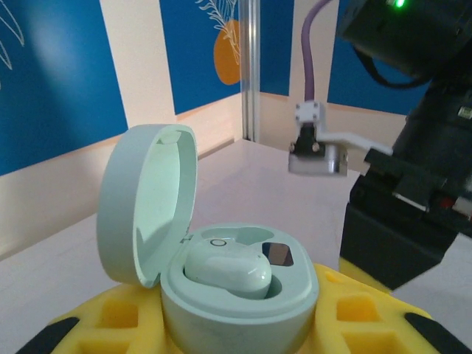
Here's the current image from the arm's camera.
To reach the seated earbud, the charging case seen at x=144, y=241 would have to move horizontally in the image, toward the right.
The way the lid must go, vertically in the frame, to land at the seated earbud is down.
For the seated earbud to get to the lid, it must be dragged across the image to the left.
